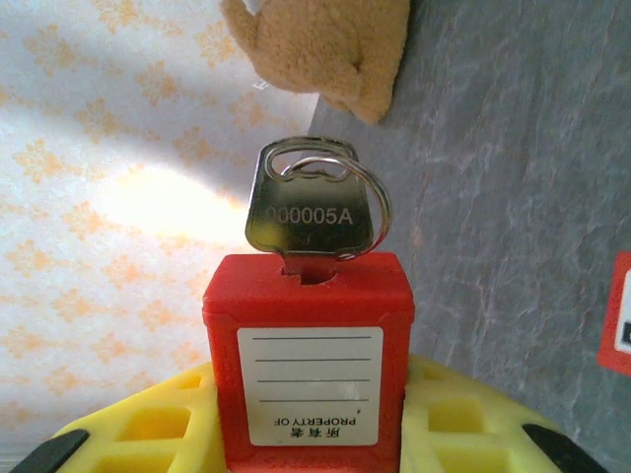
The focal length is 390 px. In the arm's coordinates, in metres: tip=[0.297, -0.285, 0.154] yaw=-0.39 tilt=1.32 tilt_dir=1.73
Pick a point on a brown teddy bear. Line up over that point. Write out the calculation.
Brown teddy bear: pixel (331, 48)
Spot straight below the gripper: (315, 380)
Gap right in the picture ≈ -0.088 m (as if seen from straight overhead; perspective puts the point's pixel right of the landing spot)
Gap up in the picture ≈ 0.285 m
Picture right, in the arm's axes = (cos(yaw), sin(yaw)) = (cos(-0.39), sin(-0.39)) = (0.925, -0.380)
Picture up, in the arm's axes = (-sin(yaw), cos(yaw)) = (0.380, 0.925)
Move = gap right × picture right + gap up × picture up = -0.088 × (0.925, -0.380) + 0.285 × (0.380, 0.925) = (0.027, 0.297) m
New position = tip + move = (0.297, -0.285) + (0.027, 0.297) = (0.324, 0.012) m
Length of the move = √(0.027² + 0.297²) = 0.298 m
Lined up before the move (within 0.02 m)? 0.298 ≥ 0.02, so no
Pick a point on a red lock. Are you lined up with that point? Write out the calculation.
Red lock: pixel (310, 357)
Spot straight below the gripper: (315, 380)
Gap right in the picture ≈ 0.023 m
Gap up in the picture ≈ 0.000 m
Picture right, in the arm's axes = (cos(yaw), sin(yaw)) = (cos(-0.39), sin(-0.39)) = (0.925, -0.380)
Picture up, in the arm's axes = (-sin(yaw), cos(yaw)) = (0.380, 0.925)
Move = gap right × picture right + gap up × picture up = 0.023 × (0.925, -0.380) + 0.000 × (0.380, 0.925) = (0.021, -0.009) m
New position = tip + move = (0.297, -0.285) + (0.021, -0.009) = (0.318, -0.294) m
Length of the move = √(0.021² + (-0.009)²) = 0.023 m
Lined up (within 0.02 m)? 0.023 ≥ 0.02, so no
